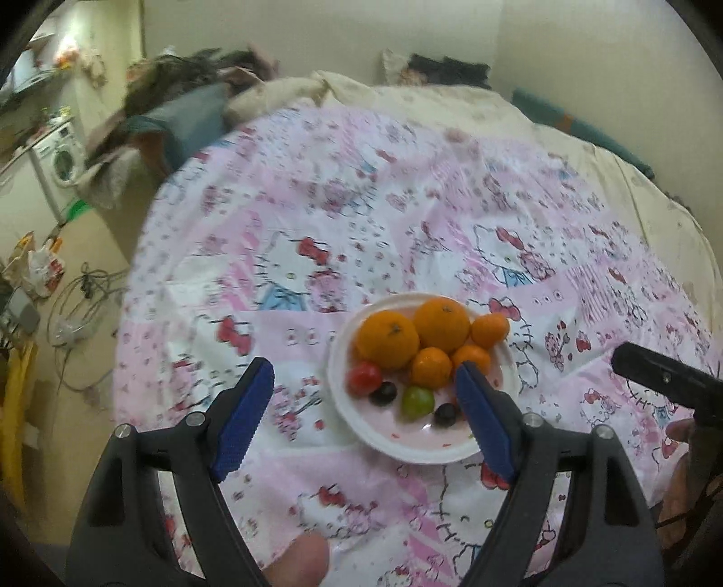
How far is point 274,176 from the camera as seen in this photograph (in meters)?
0.458

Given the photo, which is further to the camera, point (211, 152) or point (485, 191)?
point (485, 191)

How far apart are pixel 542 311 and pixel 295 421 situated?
0.332 m

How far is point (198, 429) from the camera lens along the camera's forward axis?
64 mm

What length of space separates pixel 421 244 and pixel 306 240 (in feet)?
0.535

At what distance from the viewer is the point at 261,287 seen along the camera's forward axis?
31.2 cm

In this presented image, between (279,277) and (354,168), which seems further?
(354,168)

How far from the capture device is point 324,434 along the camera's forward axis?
8.84 inches

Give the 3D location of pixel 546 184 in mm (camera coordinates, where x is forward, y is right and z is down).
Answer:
(578, 481, -277)

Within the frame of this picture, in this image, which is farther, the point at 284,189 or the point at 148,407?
the point at 284,189

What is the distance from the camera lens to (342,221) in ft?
1.362

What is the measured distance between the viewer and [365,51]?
109.6 centimetres

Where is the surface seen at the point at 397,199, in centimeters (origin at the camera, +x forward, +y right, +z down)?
(46.2, 5.9, -15.6)

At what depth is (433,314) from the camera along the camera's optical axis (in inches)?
10.95

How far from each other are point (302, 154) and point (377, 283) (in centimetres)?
36.0

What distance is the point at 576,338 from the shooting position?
0.303 m

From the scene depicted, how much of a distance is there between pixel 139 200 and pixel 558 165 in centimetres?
117.9
